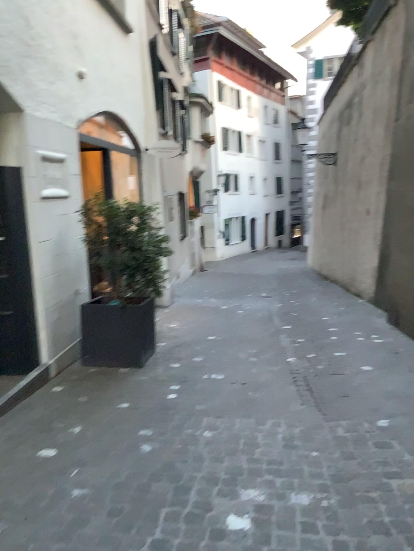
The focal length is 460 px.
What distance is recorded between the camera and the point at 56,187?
14.0 ft

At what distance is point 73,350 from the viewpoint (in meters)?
4.52

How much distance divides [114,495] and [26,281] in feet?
6.74

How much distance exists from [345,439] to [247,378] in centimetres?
128

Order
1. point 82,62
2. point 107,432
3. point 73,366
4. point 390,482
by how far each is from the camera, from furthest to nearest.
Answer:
point 82,62 → point 73,366 → point 107,432 → point 390,482

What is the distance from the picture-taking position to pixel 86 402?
11.5 ft

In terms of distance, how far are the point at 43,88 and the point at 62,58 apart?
1.87ft

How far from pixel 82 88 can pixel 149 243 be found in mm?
1843

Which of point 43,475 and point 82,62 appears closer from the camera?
point 43,475

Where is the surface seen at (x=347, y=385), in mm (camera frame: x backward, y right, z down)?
(-3803, 1173, 965)

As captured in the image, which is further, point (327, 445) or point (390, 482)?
point (327, 445)

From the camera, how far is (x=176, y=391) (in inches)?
147

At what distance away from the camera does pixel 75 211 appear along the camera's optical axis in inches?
183

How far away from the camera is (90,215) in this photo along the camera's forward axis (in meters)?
4.49

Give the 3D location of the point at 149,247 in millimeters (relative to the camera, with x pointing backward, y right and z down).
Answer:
(-4438, -556, -213)

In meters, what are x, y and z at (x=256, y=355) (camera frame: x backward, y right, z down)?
(-4.72, 0.52, 0.89)

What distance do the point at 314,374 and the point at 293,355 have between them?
588 millimetres

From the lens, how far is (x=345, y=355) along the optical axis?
15.1ft

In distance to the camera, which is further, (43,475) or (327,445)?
(327,445)

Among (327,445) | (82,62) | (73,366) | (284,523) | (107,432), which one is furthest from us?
(82,62)

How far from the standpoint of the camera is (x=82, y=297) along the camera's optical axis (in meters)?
4.73

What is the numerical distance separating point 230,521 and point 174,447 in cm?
77

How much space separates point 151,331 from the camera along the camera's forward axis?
4.59 m
